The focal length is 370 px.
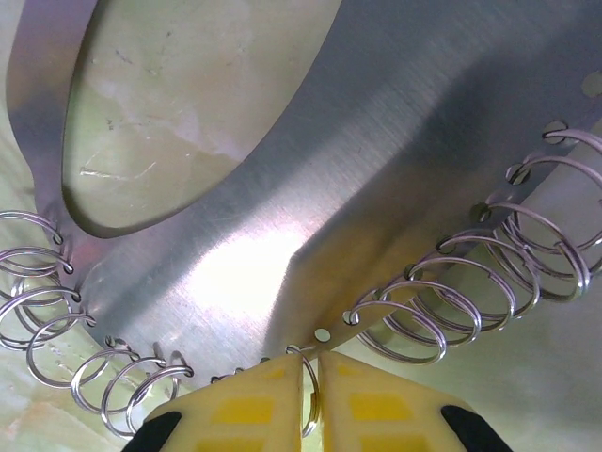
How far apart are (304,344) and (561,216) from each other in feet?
0.226

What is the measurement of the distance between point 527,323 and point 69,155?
130 millimetres

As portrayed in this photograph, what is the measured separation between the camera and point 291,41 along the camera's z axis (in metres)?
0.083

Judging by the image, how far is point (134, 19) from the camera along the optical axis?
90 mm

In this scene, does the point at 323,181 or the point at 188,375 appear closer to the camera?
the point at 323,181

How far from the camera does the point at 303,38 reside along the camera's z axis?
0.269 ft

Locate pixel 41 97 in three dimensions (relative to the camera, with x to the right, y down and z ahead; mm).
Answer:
(-74, -37, 103)

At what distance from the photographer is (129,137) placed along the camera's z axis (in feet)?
0.326

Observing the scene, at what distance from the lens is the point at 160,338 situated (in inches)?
4.48

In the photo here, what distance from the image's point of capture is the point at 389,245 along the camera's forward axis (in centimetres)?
8.7

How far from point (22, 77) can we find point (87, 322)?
0.076m

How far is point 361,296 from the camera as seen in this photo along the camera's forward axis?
0.092 m

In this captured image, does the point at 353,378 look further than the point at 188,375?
No

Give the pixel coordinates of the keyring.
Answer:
[313,400]

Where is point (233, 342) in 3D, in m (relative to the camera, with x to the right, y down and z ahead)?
(-0.020, 0.034, 0.106)

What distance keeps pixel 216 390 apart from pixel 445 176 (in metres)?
0.065

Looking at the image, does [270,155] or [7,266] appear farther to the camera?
[7,266]

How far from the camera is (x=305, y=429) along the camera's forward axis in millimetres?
103
